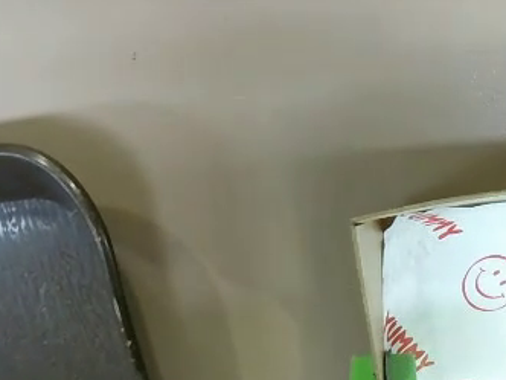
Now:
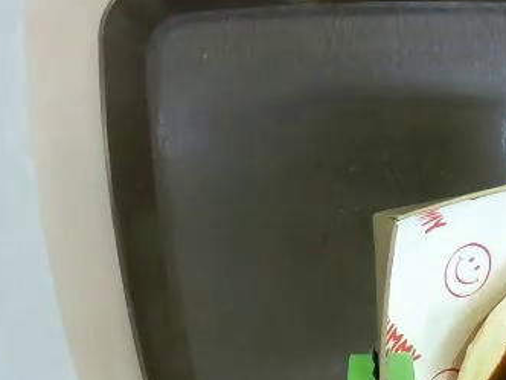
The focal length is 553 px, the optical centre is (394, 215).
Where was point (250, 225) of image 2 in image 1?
out of view
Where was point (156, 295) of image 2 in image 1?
out of view
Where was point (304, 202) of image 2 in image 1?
out of view
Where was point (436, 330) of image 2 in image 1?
moved
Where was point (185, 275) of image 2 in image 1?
out of view
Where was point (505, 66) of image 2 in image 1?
[3, 305]
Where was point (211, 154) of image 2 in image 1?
out of view
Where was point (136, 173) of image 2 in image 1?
out of view
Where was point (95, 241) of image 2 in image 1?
out of view
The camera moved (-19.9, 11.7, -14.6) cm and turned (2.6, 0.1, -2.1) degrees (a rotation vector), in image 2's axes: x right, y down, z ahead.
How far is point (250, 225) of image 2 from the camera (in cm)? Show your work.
Match in image 1: out of view, so can't triangulate
Depth by eye ≈ 31.2 cm
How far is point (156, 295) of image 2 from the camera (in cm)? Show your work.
Match in image 1: out of view, so can't triangulate
Depth by eye ≈ 31.2 cm
